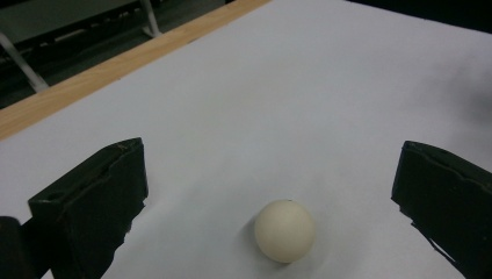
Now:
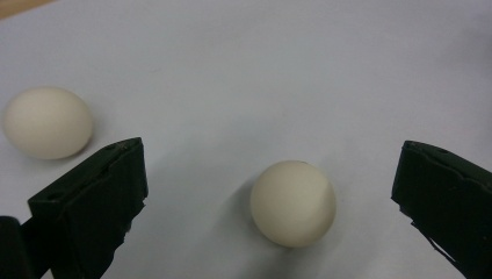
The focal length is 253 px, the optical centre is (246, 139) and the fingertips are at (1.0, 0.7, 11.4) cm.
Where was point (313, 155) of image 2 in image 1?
[301, 193]
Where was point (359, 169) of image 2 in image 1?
[339, 201]
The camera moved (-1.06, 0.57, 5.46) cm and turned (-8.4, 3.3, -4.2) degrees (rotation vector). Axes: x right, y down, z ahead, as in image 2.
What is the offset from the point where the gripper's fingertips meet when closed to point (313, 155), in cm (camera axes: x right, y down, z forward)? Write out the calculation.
Same point in image 1: (301, 193)
Lens distortion: small
With the camera's turn undone = (301, 193) rotated by (8.4, -3.3, 4.2) degrees = (282, 158)
Parallax in x = 282 − 313 = -31 px
Pixels from centre = 282 − 246 = 36 px
Depth = (focal length × move right − pixels from centre × move ahead) / parallax = (253 × (-1.06) − 36 × 5.46) / (-31) = (-268.18 − 196.56) / (-31) = -464.74 / (-31) = 15.0 cm
Right of the camera = (x − centre x) × depth / focal length = (313 − 246) × 15.0 / 253 = 4.0 cm
Down from the camera = (y − centre y) × depth / focal length = (155 − 139) × 15.0 / 253 = 0.9 cm
From the fingertips = (right, down, depth) − fingertips = (4.0, 0.9, 15.0) − (1.0, 0.7, 11.4) = (3.0, 0.2, 3.6) cm
Between the fingers? no
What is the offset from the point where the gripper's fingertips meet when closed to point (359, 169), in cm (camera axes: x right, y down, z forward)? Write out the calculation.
Same point in image 1: (339, 201)
Lens distortion: small
With the camera's turn undone = (339, 201) rotated by (8.4, -3.3, 4.2) degrees = (317, 168)
Parallax in x = 317 − 359 = -42 px
Pixels from centre = 317 − 246 = 71 px
Depth = (focal length × move right − pixels from centre × move ahead) / parallax = (253 × (-1.06) − 71 × 5.46) / (-42) = (-268.18 − 387.66) / (-42) = -655.84 / (-42) = 15.6 cm
Right of the camera = (x − centre x) × depth / focal length = (359 − 246) × 15.6 / 253 = 7.0 cm
Down from the camera = (y − centre y) × depth / focal length = (169 − 139) × 15.6 / 253 = 1.8 cm
From the fingertips = (right, down, depth) − fingertips = (7.0, 1.8, 15.6) − (1.0, 0.7, 11.4) = (6.0, 1.1, 4.2) cm
Between the fingers? no
